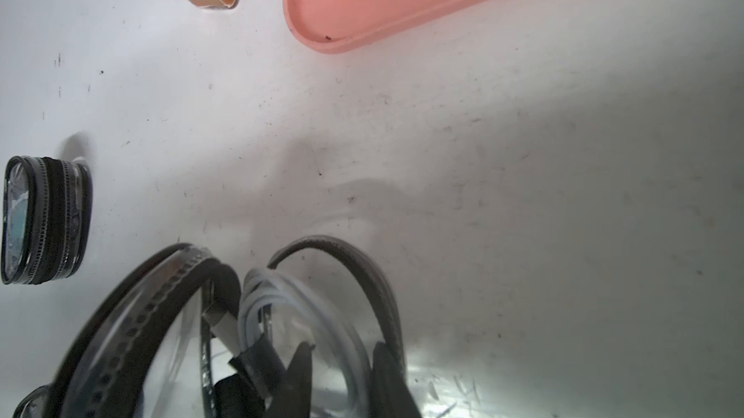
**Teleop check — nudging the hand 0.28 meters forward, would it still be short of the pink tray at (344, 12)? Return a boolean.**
false

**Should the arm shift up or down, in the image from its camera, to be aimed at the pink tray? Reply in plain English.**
In this camera frame, the fingers aim at the pink tray once they move up.

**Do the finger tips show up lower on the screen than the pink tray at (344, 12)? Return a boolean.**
True.

